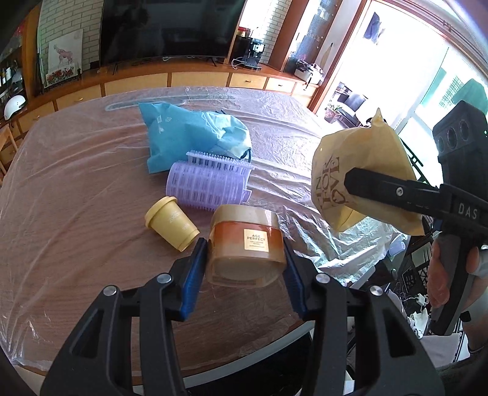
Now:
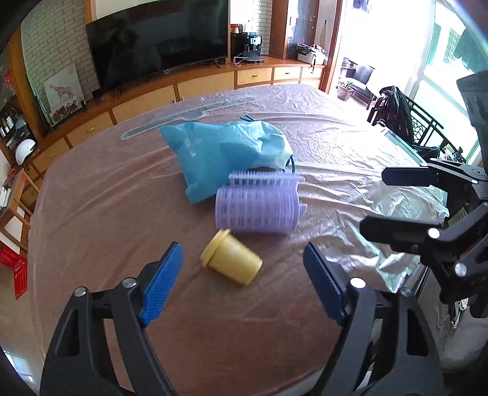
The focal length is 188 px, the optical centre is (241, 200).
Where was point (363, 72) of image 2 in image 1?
[356, 99]
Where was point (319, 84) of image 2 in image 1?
[309, 103]
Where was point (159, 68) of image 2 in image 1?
[159, 54]
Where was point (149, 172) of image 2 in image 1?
[121, 142]
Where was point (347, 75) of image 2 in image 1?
[339, 99]
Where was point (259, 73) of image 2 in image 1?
[253, 80]
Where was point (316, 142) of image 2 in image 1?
[280, 145]
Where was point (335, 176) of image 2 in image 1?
[290, 177]
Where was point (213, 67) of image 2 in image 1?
[210, 64]
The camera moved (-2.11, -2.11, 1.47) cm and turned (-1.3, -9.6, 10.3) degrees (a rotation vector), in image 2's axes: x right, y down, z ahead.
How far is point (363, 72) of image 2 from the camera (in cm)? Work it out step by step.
Match in image 1: (356, 99)
Lens distortion: too large to triangulate
Depth: about 213.4 cm
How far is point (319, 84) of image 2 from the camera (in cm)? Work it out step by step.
Match in image 1: (309, 103)
Lens distortion: too large to triangulate
Depth: about 210.5 cm
